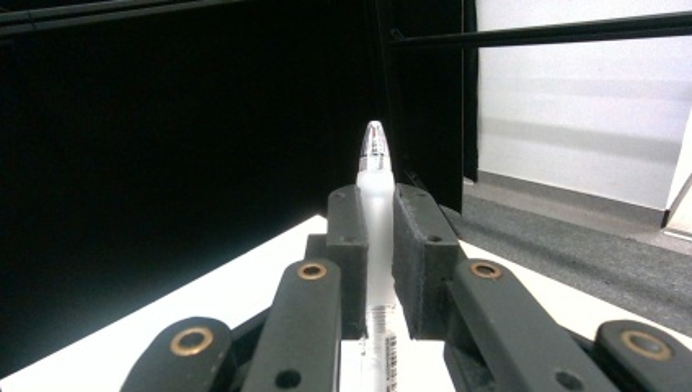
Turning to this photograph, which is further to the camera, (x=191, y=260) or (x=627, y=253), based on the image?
(x=627, y=253)

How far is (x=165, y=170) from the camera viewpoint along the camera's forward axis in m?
0.836

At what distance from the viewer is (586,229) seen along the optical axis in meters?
1.410

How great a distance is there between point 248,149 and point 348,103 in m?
0.358

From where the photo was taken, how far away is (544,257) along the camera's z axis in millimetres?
1318

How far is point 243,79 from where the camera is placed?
904 millimetres

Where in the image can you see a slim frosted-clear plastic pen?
(376,221)

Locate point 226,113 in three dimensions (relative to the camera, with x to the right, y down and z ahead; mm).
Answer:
(-301, -206, 894)

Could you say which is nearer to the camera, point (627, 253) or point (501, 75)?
point (627, 253)

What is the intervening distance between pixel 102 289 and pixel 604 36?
1.245 meters

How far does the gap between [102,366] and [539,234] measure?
1.500m

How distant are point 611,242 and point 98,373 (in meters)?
1.574

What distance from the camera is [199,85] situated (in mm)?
839

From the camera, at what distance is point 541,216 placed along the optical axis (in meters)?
1.535

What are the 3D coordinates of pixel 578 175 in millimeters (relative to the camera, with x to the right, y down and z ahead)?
(973, -82, 1471)

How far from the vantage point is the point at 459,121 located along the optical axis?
1.185 metres

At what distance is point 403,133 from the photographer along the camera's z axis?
52.43 inches

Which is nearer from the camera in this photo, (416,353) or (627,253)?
(416,353)
